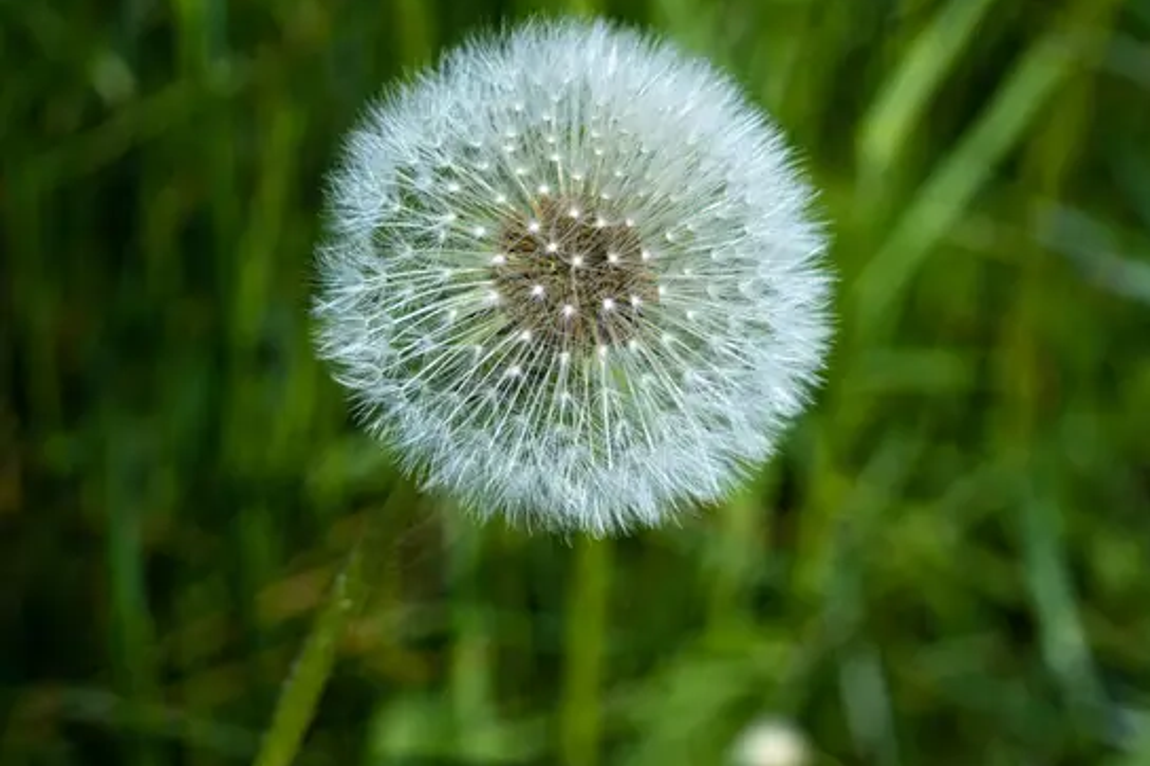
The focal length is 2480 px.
1. How far should the jaws open to grab the dandelion seed? [cm] A rough figure will do. Digits only.
4
2. Wider than 3 cm? I mean the brown center of seed head.
no
3. At what distance from the camera does the brown center of seed head appear? [cm] A rough figure will do. Digits only.
21
4. Depth to the dandelion seed, please. [cm] A rough figure will do. Digits only.
21
